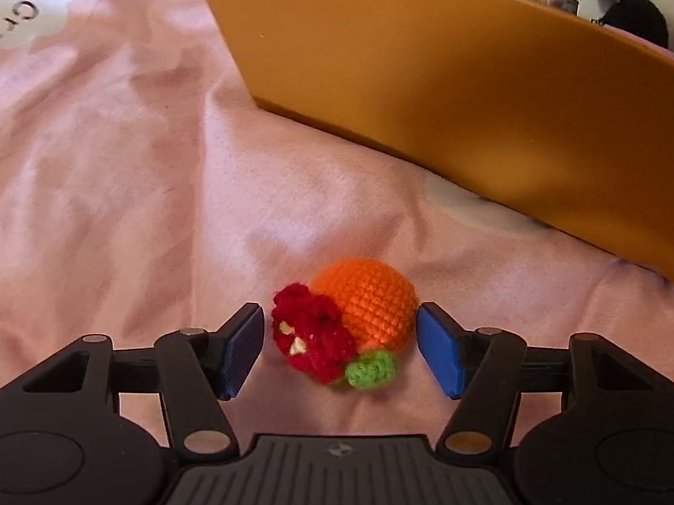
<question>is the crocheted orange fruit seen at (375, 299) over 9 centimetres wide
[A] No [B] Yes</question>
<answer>[A]</answer>
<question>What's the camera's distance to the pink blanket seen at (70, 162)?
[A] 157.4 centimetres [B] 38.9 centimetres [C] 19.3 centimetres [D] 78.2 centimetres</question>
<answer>[C]</answer>
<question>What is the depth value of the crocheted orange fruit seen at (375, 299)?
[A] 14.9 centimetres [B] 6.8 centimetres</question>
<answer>[A]</answer>
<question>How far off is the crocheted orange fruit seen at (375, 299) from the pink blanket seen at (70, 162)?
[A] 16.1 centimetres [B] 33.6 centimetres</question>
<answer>[A]</answer>
